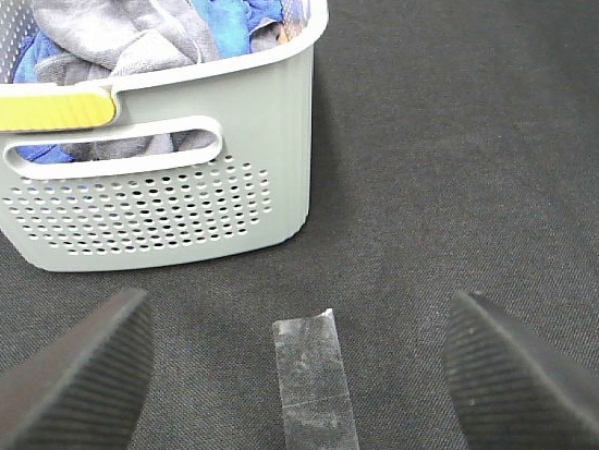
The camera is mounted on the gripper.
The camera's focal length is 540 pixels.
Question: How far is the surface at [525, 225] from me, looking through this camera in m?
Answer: 0.443m.

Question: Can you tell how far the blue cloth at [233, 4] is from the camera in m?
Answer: 0.554m.

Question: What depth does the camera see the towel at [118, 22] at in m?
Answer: 0.434m.

